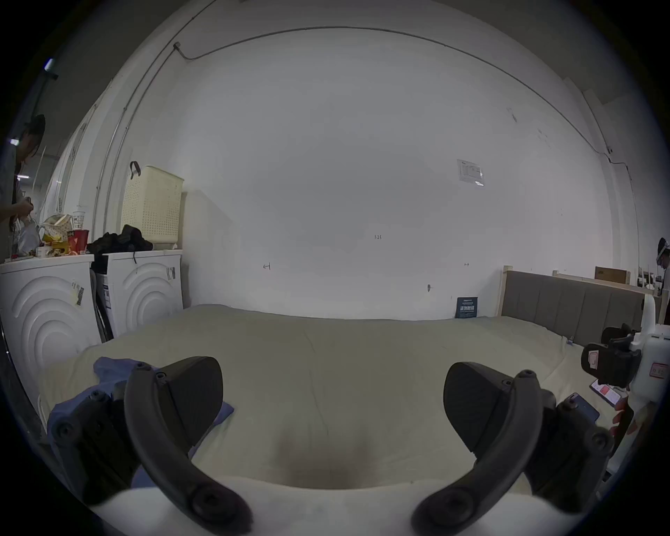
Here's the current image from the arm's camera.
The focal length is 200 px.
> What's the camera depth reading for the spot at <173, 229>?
About 0.994 metres.
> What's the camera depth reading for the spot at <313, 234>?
About 1.099 metres.
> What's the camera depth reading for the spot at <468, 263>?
About 1.080 metres.
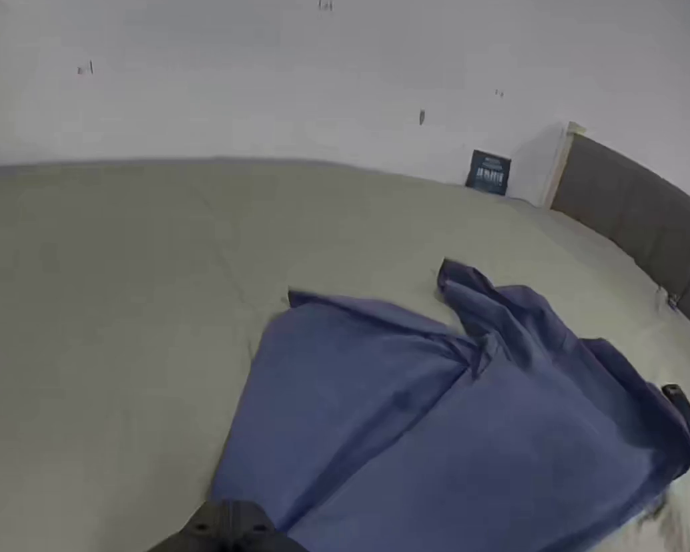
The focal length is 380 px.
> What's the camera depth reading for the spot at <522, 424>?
About 0.330 metres.
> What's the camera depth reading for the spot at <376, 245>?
About 0.601 metres.
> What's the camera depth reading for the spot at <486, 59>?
About 1.086 metres.
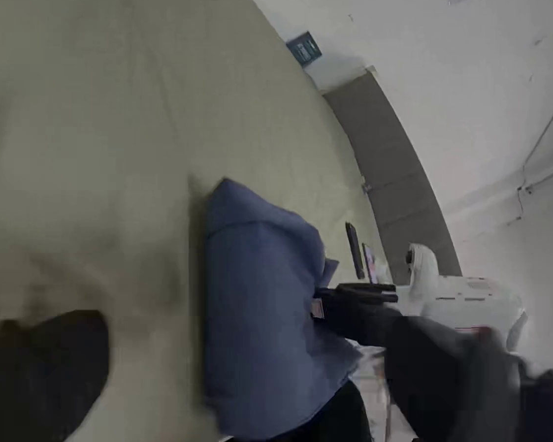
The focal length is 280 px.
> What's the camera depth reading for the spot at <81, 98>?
About 0.122 metres.
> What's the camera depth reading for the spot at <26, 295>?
About 0.079 metres.
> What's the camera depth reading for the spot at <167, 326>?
About 0.147 metres.
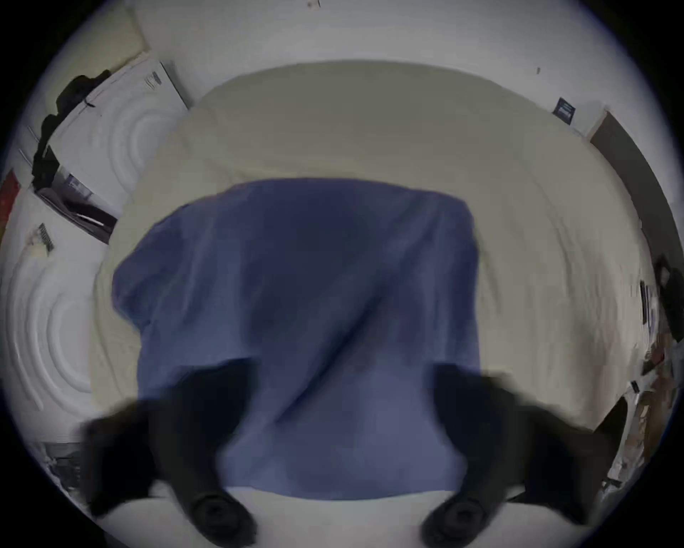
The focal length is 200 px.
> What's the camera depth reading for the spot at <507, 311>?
About 0.153 metres.
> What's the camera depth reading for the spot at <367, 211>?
About 0.193 metres.
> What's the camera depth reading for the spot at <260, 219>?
About 0.197 metres.
